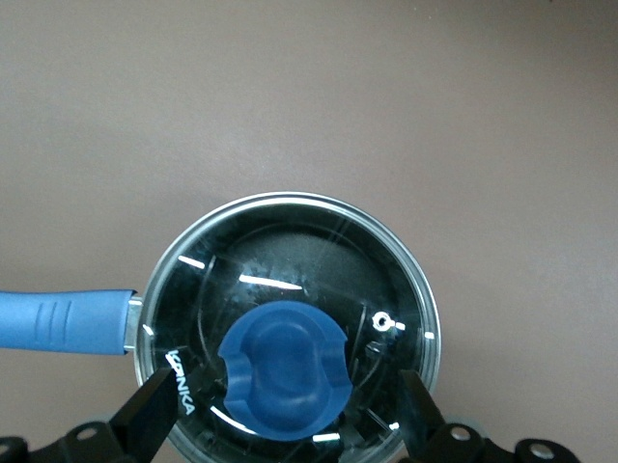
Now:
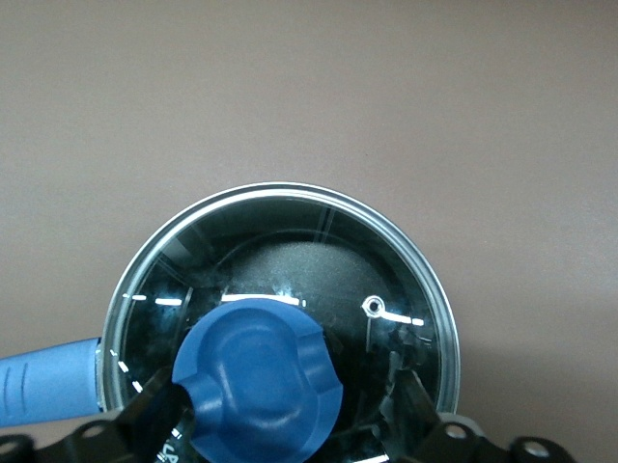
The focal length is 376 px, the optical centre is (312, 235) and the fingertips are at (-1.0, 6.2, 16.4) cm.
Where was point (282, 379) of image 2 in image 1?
[303, 369]
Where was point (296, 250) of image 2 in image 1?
[311, 243]
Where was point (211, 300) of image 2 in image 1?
[234, 276]
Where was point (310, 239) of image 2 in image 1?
[325, 236]
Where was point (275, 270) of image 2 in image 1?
[294, 261]
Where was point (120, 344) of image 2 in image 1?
[153, 301]
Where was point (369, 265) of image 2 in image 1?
[370, 270]
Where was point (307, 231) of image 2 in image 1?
[324, 229]
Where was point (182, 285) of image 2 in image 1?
[207, 253]
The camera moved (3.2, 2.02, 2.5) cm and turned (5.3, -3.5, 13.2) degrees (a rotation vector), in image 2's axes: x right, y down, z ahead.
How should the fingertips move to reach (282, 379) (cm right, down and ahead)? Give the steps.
In image 1: (303, 369)
Lens distortion: small
Corrected for the turn = (303, 369) rotated by (-5.3, 3.5, -13.2) degrees = (362, 406)
Disparity in x = 362 - 282 = 80 px
Pixels from centre = 362 - 312 = 50 px
Depth = (focal length · move right - pixels from centre · move ahead) / disparity = (376 · 3.2 - 50 · 2.5) / 80 = (1203.2 - 125) / 80 = 1078.2 / 80 = 13.5 cm
Right of the camera = (x - centre x) · depth / focal length = (282 - 312) · 13.5 / 376 = -1.1 cm
Down from the camera = (y - centre y) · depth / focal length = (379 - 235) · 13.5 / 376 = 5.2 cm
From the fingertips = (right, down, depth) - fingertips = (-1.1, 5.2, 13.5) - (-1.0, 6.2, 16.4) = (-0.1, -1.0, -2.9) cm
If I closed now, would that point be between the fingertips? maybe
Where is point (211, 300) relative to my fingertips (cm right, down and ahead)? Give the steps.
In image 1: (234, 276)
Lens distortion: small
Corrected for the turn = (234, 276) rotated by (-5.3, 3.5, -13.2) degrees = (272, 325)
Disparity in x = 272 - 211 = 61 px
Pixels from centre = 272 - 312 = -40 px
Depth = (focal length · move right - pixels from centre · move ahead) / disparity = (376 · 3.2 - (-40) · 2.5) / 61 = (1203.2 - (-100)) / 61 = 1303.2 / 61 = 21.4 cm
Right of the camera = (x - centre x) · depth / focal length = (211 - 312) · 21.4 / 376 = -5.7 cm
Down from the camera = (y - centre y) · depth / focal length = (300 - 235) · 21.4 / 376 = 3.7 cm
From the fingertips = (right, down, depth) - fingertips = (-5.7, 3.7, 21.4) - (-1.0, 6.2, 16.4) = (-4.7, -2.5, 5.0) cm
If I closed now, would that point be between the fingertips? no
